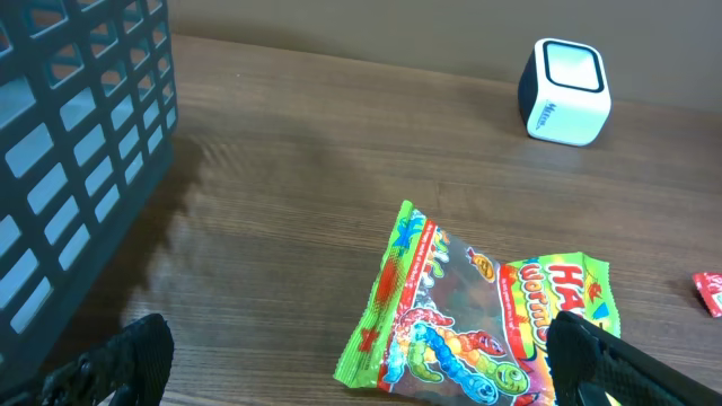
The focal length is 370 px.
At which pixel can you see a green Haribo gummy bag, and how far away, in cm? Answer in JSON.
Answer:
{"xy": [485, 310], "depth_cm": 24.3}

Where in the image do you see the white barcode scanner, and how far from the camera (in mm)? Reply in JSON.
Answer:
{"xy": [564, 91], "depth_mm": 433}

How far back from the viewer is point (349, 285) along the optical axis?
274 millimetres

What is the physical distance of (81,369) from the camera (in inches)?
2.60

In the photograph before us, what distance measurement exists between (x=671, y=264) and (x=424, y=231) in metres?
0.247

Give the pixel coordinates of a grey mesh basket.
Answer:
(78, 147)

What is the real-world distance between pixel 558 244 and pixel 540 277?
0.092 metres

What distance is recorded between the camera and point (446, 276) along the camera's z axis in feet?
0.826

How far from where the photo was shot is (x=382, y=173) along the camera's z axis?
378mm

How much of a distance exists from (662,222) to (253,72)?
521mm

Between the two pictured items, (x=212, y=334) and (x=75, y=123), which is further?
(x=212, y=334)

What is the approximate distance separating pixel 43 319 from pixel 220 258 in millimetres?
106

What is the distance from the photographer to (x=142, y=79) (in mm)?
265

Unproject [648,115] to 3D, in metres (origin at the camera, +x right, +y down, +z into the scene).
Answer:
(0.443, -0.138, 0.563)

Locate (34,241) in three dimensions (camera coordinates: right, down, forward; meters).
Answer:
(-0.157, 0.018, 0.173)

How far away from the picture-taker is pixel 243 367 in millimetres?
222

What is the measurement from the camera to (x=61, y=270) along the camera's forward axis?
200 mm

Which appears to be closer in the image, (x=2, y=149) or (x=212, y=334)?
(x=2, y=149)

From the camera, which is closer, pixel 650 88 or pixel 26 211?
pixel 26 211

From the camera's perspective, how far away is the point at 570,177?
0.414 m
